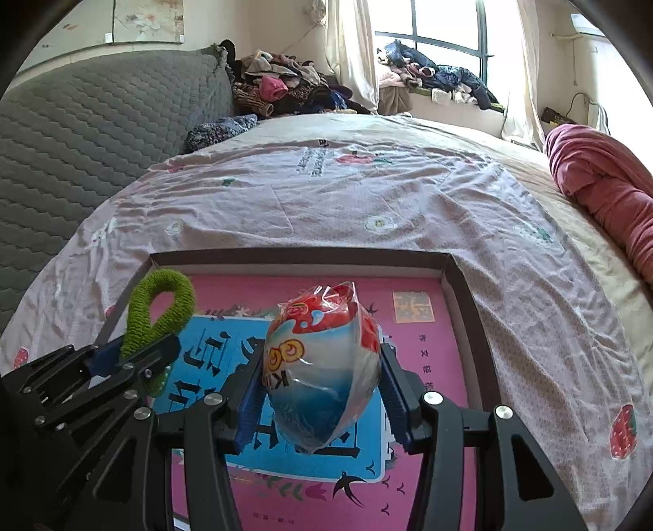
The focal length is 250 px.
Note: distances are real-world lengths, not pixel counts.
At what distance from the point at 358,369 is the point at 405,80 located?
257.0 cm

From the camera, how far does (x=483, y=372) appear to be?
13.2 centimetres

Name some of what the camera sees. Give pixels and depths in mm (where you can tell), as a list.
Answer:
- grey quilted headboard (102, 123)
- plastic-wrapped egg-shaped toy (322, 367): 81 mm
- bed (346, 196): 318 mm
- shallow dark-rimmed box (465, 294): 172 mm
- rolled pink blanket (603, 180)

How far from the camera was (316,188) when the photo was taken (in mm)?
342

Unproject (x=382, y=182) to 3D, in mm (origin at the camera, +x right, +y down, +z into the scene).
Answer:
(88, -156, 350)

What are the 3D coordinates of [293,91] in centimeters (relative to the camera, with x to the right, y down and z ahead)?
(-19.1, -119.2, 119.4)

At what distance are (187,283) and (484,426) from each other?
0.620 feet

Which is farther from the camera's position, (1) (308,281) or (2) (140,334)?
(1) (308,281)

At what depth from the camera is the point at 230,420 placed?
67 millimetres

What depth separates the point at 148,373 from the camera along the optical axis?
0.107m

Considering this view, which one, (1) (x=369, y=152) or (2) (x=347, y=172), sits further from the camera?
(1) (x=369, y=152)

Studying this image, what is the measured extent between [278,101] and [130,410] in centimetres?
163.1

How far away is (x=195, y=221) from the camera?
0.992 ft

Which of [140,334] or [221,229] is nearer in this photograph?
[140,334]

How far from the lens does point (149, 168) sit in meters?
0.530

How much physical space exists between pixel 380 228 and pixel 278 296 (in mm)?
134

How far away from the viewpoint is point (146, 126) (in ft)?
1.917

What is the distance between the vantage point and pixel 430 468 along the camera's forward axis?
45 mm
